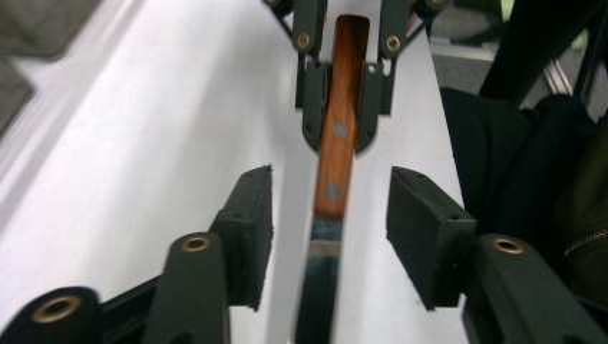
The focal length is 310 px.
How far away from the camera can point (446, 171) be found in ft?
0.589

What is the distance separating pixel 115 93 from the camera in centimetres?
19.8

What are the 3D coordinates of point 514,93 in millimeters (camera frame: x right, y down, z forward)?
(255, -93, 372)

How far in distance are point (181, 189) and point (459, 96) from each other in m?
0.301

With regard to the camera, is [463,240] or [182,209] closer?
[463,240]

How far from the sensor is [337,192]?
4.57 inches

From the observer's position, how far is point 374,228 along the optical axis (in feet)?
0.526

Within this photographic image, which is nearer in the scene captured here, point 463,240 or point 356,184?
point 463,240

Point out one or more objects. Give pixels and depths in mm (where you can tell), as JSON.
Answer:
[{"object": "dark blade", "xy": [316, 285]}, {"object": "riveted wooden handle", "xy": [337, 122], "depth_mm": 130}]

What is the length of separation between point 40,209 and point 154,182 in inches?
2.21

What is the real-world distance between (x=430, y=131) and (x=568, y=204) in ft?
0.351

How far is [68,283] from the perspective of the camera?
0.141 meters

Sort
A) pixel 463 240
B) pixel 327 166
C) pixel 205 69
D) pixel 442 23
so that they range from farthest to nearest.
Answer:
pixel 442 23 → pixel 205 69 → pixel 327 166 → pixel 463 240

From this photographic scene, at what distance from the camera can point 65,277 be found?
0.142 metres

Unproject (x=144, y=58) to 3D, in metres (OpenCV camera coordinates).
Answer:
(-0.110, -0.079, 0.215)

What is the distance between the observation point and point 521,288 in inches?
2.06

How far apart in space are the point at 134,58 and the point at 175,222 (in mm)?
131

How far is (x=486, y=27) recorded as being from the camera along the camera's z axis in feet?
3.592
